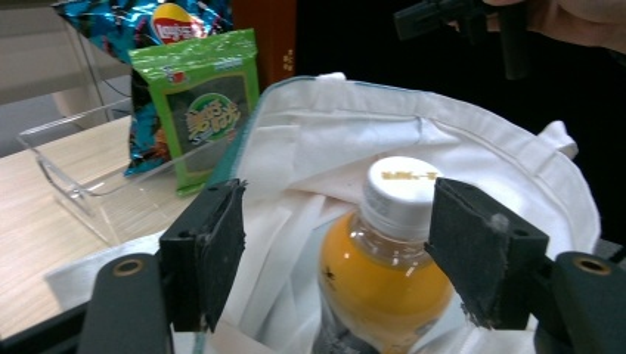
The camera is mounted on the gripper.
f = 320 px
(1) Is the gap between the camera and the surface at <358, 270> smaller than 5.2 cm? (Y/N)
Solution: N.
(2) Which of the surface at <329, 149> and the surface at <90, 279> is the camera farther from?
Solution: The surface at <329, 149>.
(3) Okay, the surface at <148, 207> versus the surface at <372, 226>: which one's closer to the camera?
Solution: The surface at <372, 226>.
(4) Depth of the surface at <329, 148> from the viewer?
Solution: Approximately 28.5 cm.
(5) Where along the depth axis is the surface at <52, 304>, counting from the camera?
Solution: Approximately 24.8 cm.
(6) What distance is there between the surface at <90, 279> and the surface at <358, 270>?
Solution: Approximately 11.6 cm.
